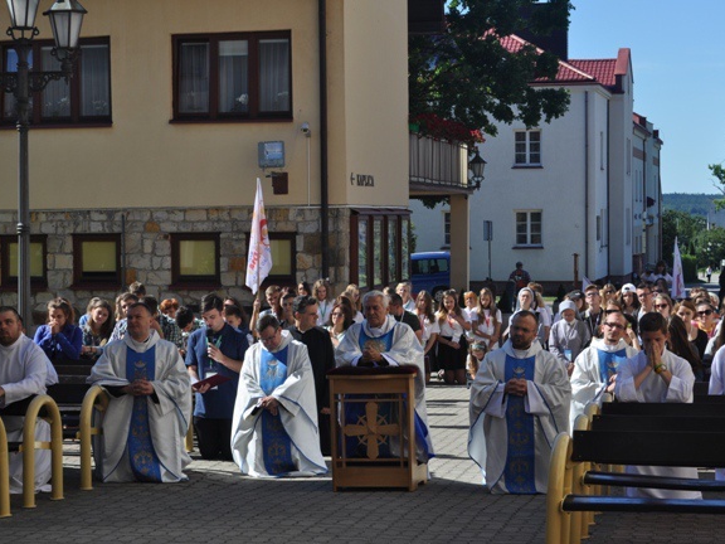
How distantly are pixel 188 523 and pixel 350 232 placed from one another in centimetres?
1506

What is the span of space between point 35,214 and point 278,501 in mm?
15237

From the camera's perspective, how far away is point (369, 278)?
93.6 ft

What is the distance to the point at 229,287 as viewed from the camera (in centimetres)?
2632

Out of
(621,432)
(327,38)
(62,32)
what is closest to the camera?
(621,432)

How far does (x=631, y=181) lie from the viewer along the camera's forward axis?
7213 centimetres

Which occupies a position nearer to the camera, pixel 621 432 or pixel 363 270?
pixel 621 432

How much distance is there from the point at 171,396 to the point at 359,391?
6.33 feet

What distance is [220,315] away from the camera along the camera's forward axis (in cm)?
1583

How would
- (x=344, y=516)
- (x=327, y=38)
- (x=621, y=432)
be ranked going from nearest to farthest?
(x=621, y=432)
(x=344, y=516)
(x=327, y=38)

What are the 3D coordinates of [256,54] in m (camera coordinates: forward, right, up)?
(26.22, -1.81, 3.70)

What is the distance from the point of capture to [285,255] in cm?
2626

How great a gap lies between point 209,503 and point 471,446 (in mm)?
2499

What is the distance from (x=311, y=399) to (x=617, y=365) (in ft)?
10.3

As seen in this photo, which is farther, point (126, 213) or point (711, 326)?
point (126, 213)

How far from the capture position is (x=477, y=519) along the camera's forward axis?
1190 cm

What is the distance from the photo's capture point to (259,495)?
43.9 feet

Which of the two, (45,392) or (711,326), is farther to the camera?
(711,326)

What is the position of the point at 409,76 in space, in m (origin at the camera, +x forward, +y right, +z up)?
(36.93, 1.13, 4.70)

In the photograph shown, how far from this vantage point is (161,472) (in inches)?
560

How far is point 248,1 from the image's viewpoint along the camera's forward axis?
26083 mm

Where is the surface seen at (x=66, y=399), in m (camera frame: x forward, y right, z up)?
(14.35, -2.76, -1.19)

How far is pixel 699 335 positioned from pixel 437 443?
10.3 feet
